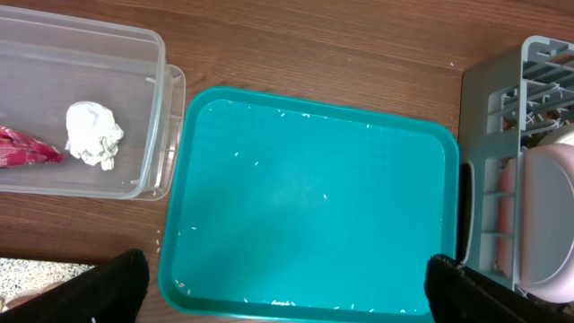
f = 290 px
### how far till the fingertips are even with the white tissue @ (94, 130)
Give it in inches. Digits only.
10.2

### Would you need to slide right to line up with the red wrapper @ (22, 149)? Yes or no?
no

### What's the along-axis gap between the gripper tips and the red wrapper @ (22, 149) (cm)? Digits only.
24.3

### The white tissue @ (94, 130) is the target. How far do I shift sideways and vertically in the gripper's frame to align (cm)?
left 23.4 and down 4.7

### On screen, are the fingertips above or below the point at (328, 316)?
above

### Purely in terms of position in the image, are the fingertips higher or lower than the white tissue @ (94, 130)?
lower

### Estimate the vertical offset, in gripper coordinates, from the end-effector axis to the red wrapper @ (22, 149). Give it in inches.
down 2.6

